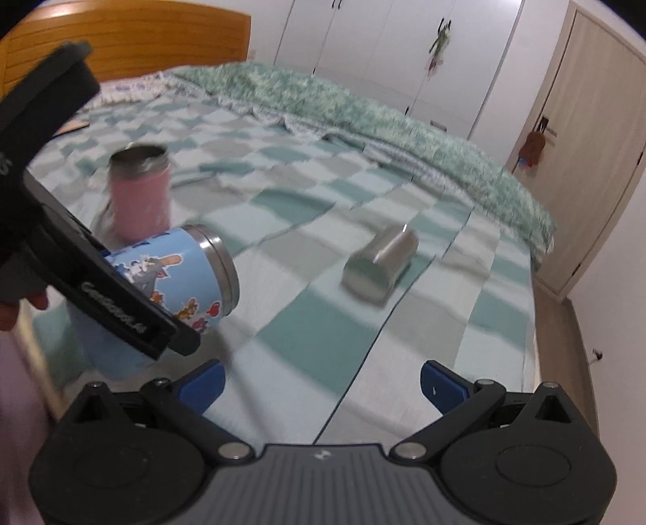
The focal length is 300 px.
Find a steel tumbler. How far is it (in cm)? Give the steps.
Pixel: (382, 263)
Edges: (362, 248), (402, 273)
Span in pixels = sqrt((402 - 362)**2 + (273 - 248)**2) = 47 px
Actual span ~ 6.2 cm
Distance = focal length * actual span / span in pixels = 300 * 6.2 / 47 = 39.6 cm
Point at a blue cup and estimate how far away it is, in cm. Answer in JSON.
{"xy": [178, 279], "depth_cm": 17.8}
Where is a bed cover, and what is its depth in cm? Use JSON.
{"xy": [307, 323], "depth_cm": 32.2}
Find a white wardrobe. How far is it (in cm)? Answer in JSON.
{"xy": [404, 53], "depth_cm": 155.2}
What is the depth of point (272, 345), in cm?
28.7
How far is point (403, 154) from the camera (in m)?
0.84
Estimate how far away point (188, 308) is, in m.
0.18
